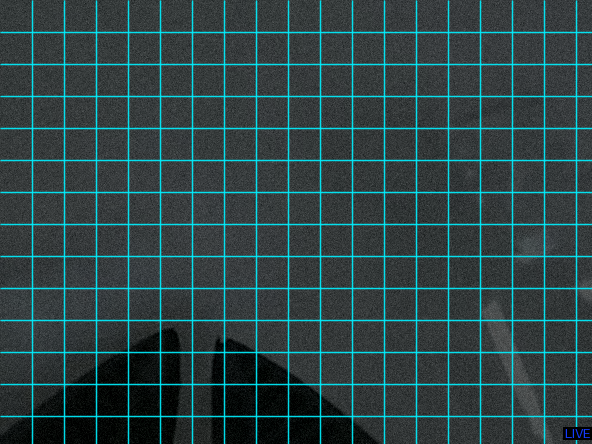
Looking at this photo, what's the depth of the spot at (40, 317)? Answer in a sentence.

The depth is 142 mm.

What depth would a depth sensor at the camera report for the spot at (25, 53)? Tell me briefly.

Around 139 mm.

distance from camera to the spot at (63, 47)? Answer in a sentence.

I'd say 140 mm.

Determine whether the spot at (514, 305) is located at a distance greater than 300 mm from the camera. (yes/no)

no

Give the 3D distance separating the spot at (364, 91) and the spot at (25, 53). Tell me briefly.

Somewhere around 61 mm.

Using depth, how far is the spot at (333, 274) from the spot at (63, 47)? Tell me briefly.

Estimated: 64 mm.

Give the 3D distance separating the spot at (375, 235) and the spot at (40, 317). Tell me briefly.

About 64 mm.

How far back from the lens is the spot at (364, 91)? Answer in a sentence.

It's about 145 mm away.

